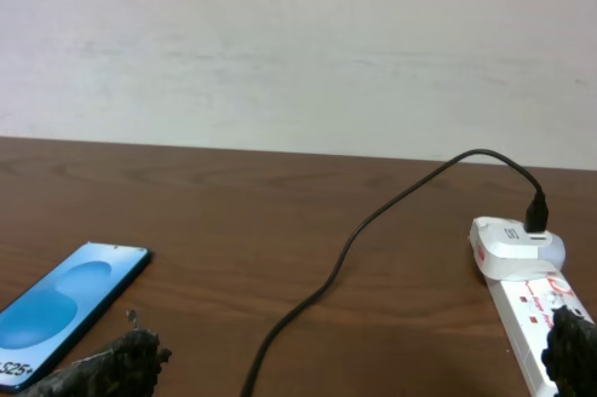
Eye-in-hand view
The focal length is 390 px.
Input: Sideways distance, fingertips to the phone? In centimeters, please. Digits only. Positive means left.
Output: 23.3
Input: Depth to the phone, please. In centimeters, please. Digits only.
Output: 27.3
